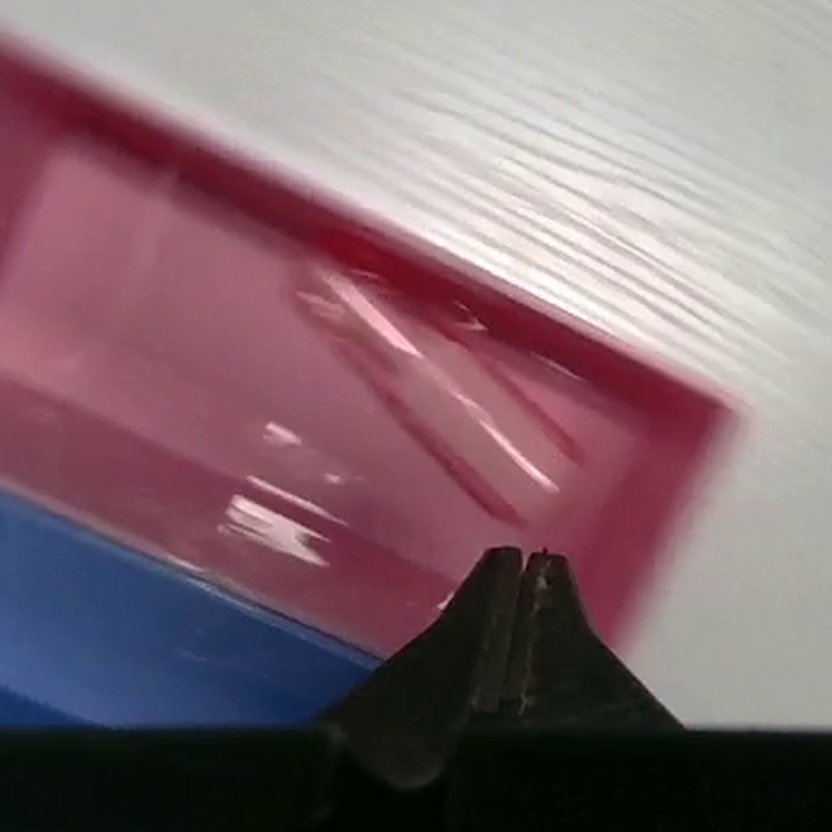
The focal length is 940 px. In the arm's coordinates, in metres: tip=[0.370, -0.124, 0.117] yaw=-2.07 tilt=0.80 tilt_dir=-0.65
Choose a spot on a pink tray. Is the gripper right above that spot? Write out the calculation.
Pink tray: at (113, 319)
Spot straight below the gripper: (484, 492)
Offset right in the picture: about -0.092 m
Offset up in the picture: about 0.044 m
Picture right, in the arm's axes = (cos(yaw), sin(yaw)) = (cos(-2.07), sin(-2.07)) = (-0.479, -0.878)
Picture up, in the arm's axes = (-sin(yaw), cos(yaw)) = (0.878, -0.479)
Move = offset right * picture right + offset up * picture up = -0.092 * (-0.479, -0.878) + 0.044 * (0.878, -0.479) = (0.083, 0.060) m
Goal = tip + move = (0.370, -0.124) + (0.083, 0.060) = (0.453, -0.064) m
Distance to move = sqrt(0.083^2 + 0.060^2) = 0.102 m
Lined up (within 0.02 m)? 0.102 >= 0.02, so no
